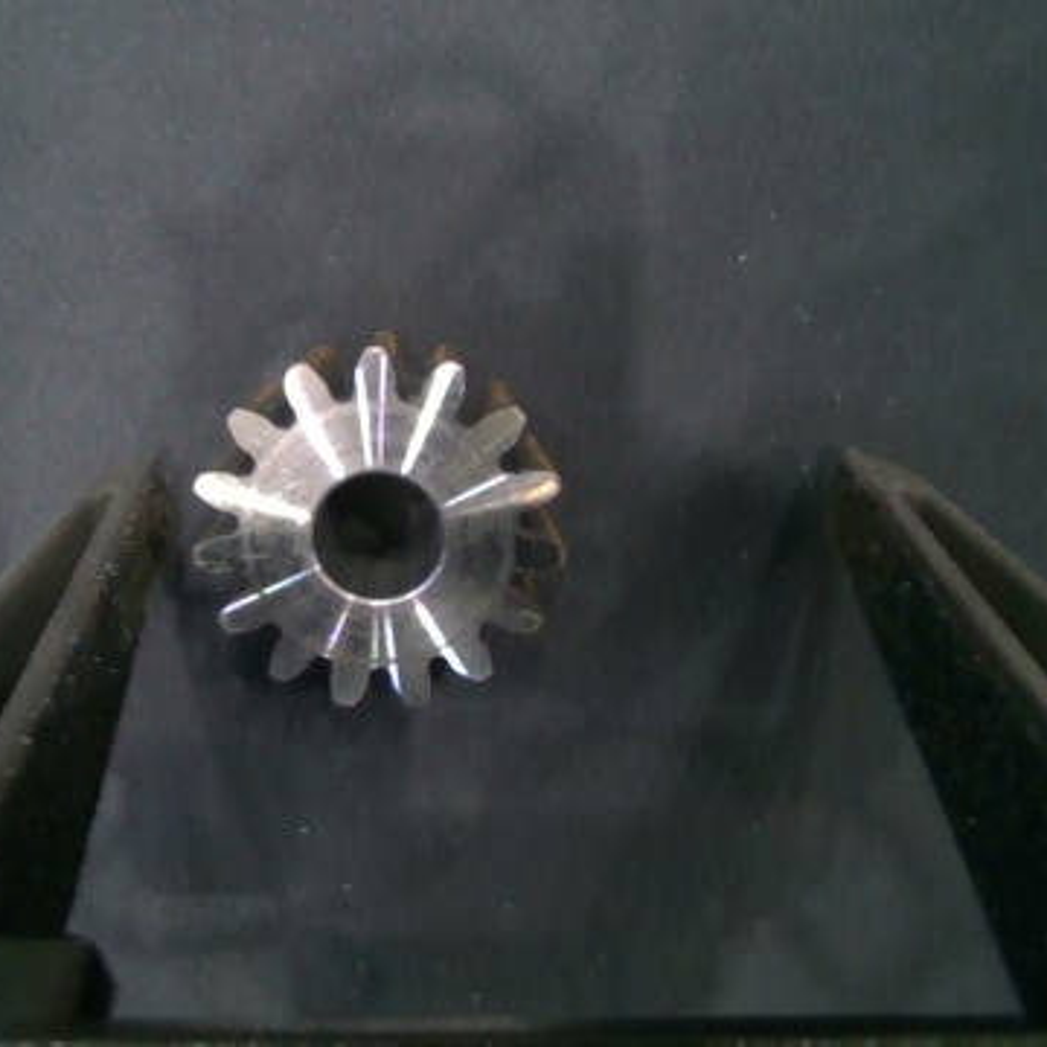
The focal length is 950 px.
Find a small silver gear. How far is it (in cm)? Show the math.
Position in the image: (376, 504)
Opposite edges: (345, 703), (395, 370)
Apparent size = √((395 − 345)² + (703 − 370)²) = 337 px
Real size ≈ 4.2 cm
Distance from the camera = focal length × real size / apparent size = 950 × 4.2 / 337 = 11.8 cm
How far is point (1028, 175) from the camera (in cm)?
11.9
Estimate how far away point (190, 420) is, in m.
0.128
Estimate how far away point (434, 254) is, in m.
0.122
